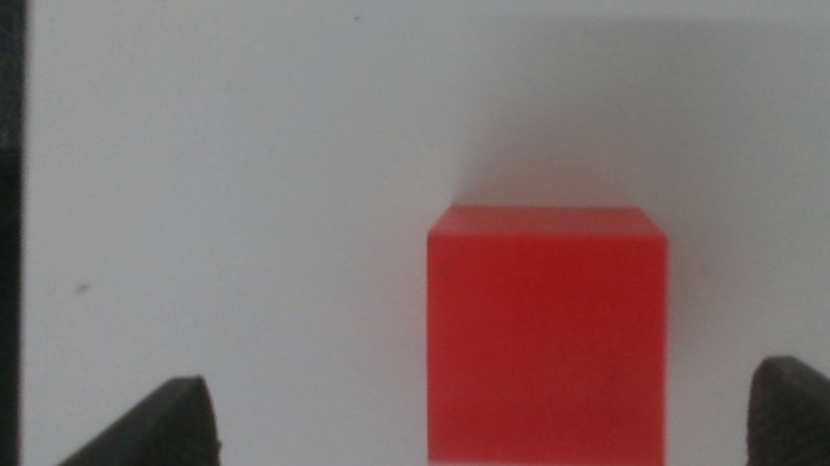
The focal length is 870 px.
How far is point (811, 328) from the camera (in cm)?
22.2
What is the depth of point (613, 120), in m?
0.221
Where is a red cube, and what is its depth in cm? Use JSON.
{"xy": [547, 337], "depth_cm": 17.1}
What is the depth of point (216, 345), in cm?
23.2
